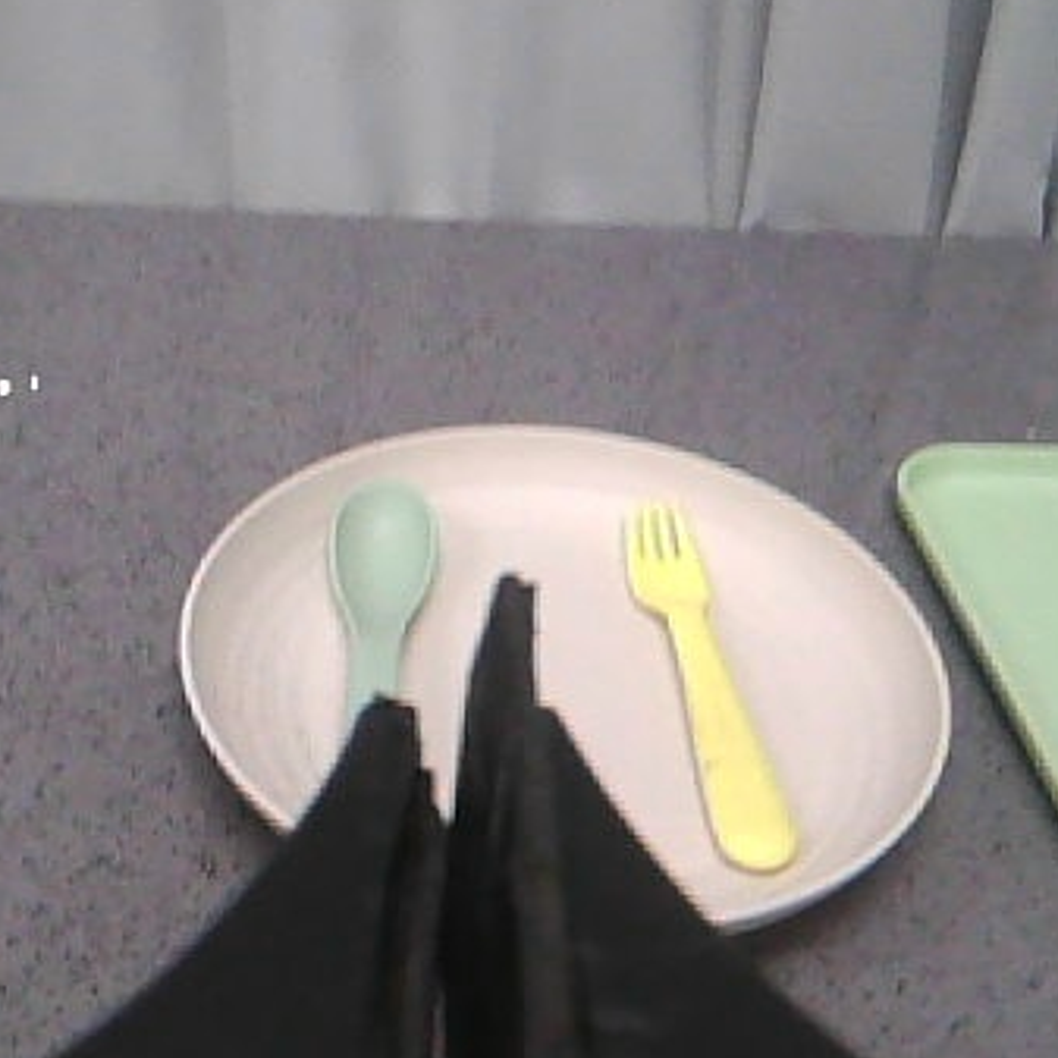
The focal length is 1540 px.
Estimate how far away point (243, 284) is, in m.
0.696
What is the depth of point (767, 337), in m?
0.690
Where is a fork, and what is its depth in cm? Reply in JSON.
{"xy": [748, 817], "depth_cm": 42.4}
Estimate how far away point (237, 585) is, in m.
0.476
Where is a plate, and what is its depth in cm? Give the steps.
Pixel: (833, 651)
Endpoints: (196, 574), (947, 742)
Size in the image = sqrt((947 - 196)^2 + (742 - 574)^2) = 770 px
True size ≈ 22.3 cm
Depth = focal length * true size / size in the image = 1540 * 22.3 / 770 = 44.6 cm
